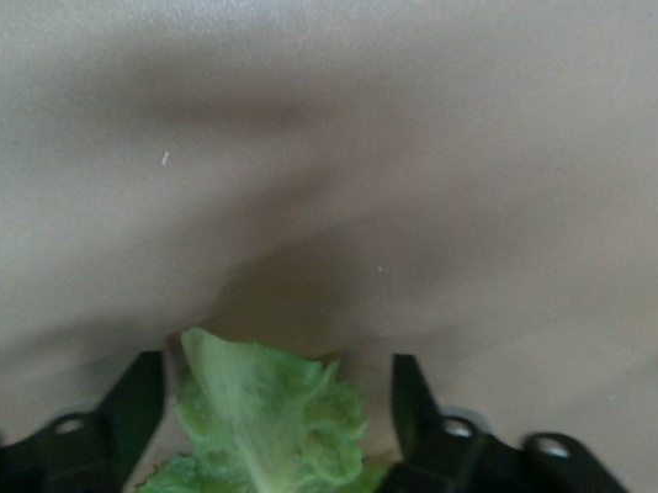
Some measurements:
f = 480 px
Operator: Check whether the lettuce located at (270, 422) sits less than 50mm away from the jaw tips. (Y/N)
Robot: Y
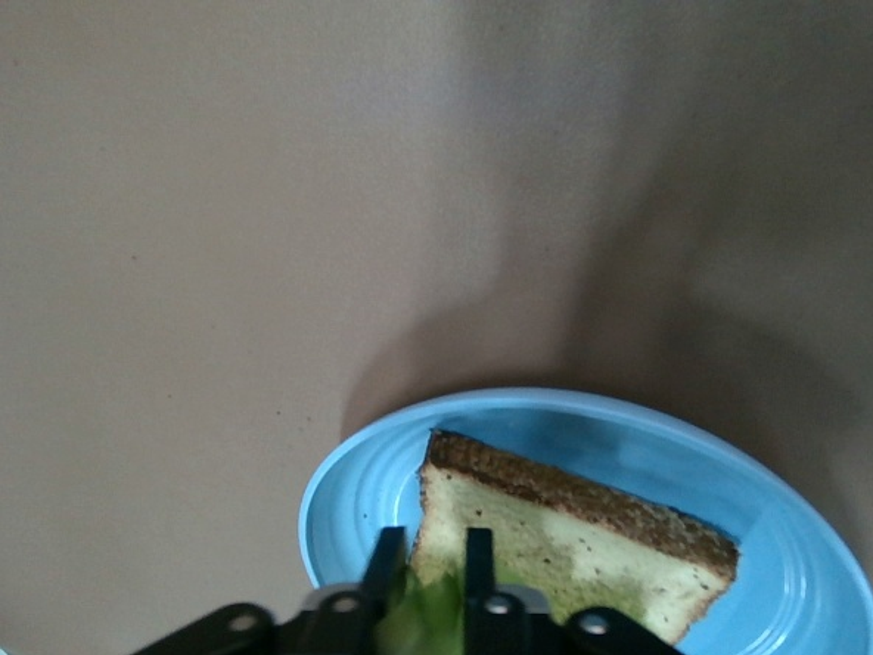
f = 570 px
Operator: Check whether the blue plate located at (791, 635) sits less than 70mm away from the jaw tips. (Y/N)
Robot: N
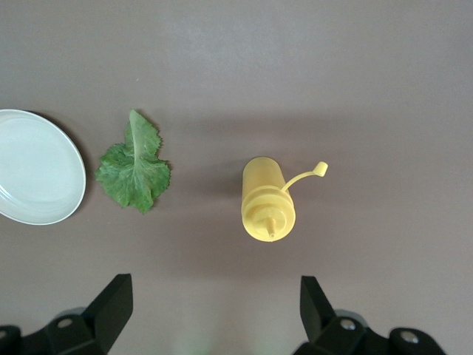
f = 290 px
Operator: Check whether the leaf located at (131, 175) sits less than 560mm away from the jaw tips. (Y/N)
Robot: Y
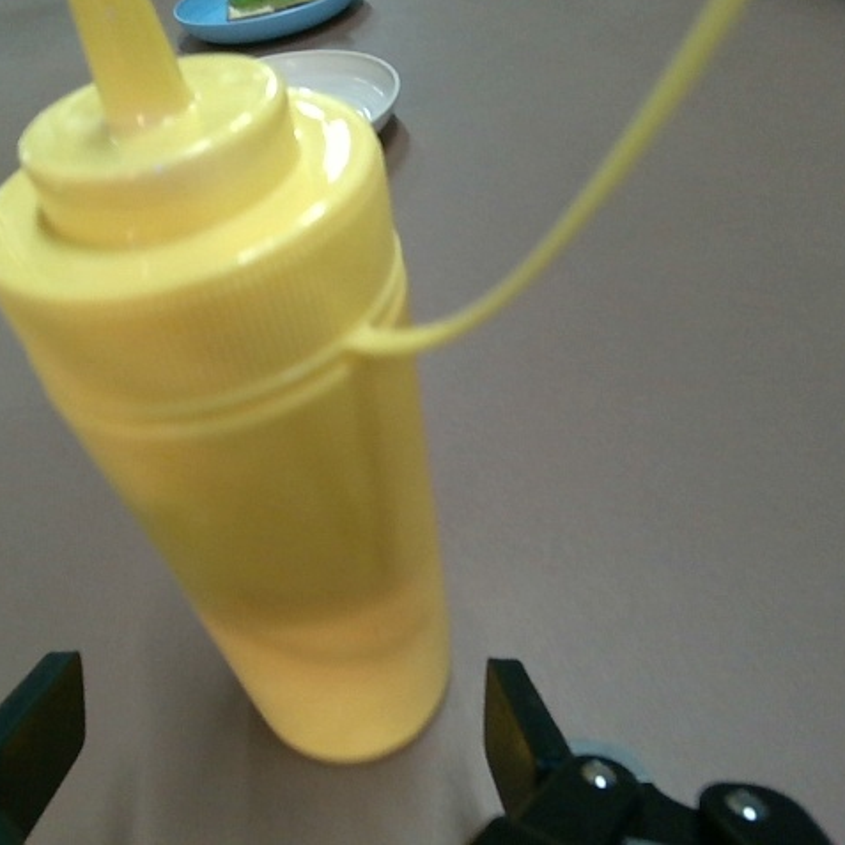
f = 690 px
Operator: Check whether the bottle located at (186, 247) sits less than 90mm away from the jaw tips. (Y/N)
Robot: N
